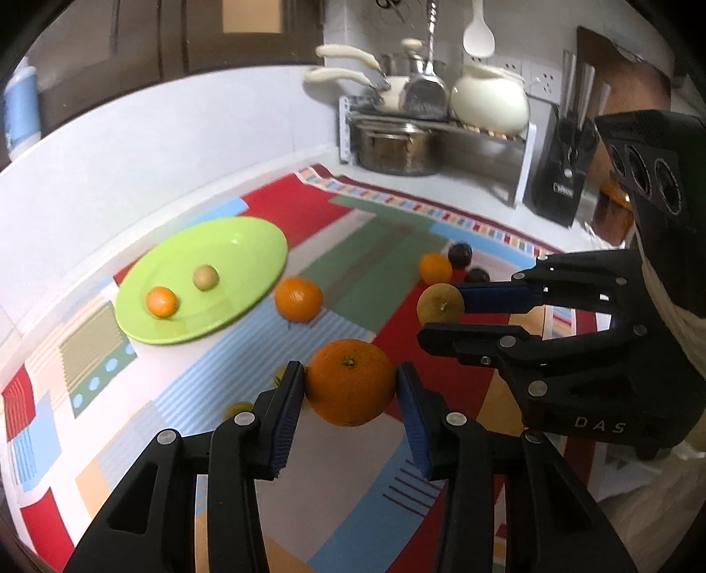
estimated depth of the cloth at x=375, y=273	27.5 cm
deeper object, point x=161, y=158 vs point x=324, y=338	Point x=161, y=158
further back: point x=372, y=501 or point x=443, y=116	Point x=443, y=116
larger camera distance point x=248, y=105 or point x=252, y=429	Point x=248, y=105
lens-to-point x=257, y=412 distance	8.1 cm
